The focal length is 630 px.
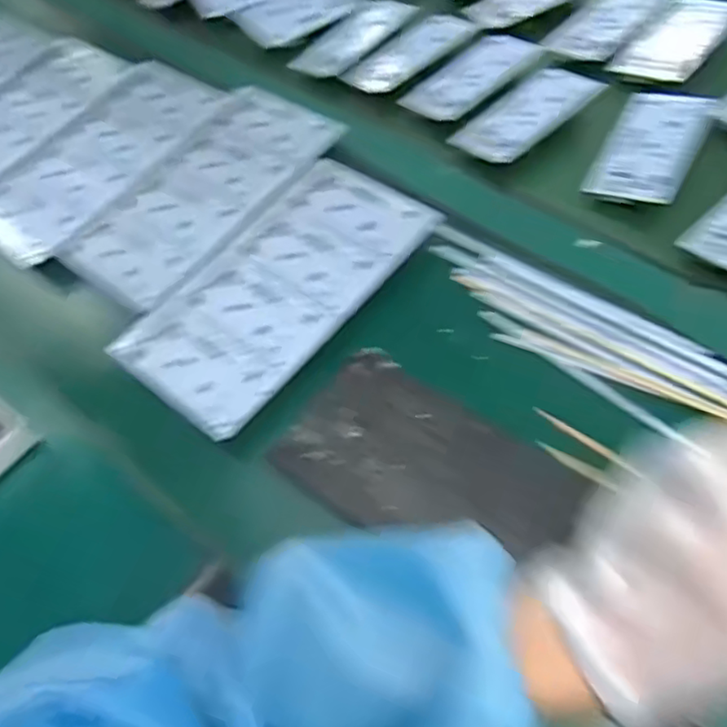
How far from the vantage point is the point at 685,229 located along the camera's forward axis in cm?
44.5

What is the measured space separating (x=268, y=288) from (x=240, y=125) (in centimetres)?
18.1

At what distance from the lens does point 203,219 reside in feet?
1.67

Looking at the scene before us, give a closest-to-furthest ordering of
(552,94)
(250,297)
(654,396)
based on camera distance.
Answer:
(654,396)
(250,297)
(552,94)

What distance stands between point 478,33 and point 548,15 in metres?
0.07

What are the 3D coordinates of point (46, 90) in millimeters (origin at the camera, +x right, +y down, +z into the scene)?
(-303, -260, 632)

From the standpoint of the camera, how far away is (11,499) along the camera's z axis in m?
0.52

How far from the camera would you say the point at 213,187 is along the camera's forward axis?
0.53 metres

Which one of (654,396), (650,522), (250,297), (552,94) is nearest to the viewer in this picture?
(650,522)

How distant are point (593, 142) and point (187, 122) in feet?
1.14

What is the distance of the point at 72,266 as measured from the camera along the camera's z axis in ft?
1.69

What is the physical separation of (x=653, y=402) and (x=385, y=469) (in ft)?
0.56

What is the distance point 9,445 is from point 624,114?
54.5 centimetres

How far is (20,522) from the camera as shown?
1.730 feet

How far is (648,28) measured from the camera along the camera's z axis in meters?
0.55

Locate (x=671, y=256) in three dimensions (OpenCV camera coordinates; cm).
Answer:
(21.5, -7.5, 43.4)

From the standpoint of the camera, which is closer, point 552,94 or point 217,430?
point 217,430

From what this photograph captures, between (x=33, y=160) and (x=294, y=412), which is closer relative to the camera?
(x=294, y=412)

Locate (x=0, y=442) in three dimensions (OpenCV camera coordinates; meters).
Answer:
(-0.274, 0.060, 0.490)

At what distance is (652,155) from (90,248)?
0.44 metres

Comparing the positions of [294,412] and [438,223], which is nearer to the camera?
[294,412]

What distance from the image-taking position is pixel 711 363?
39.2 centimetres

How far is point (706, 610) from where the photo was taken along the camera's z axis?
0.21 meters
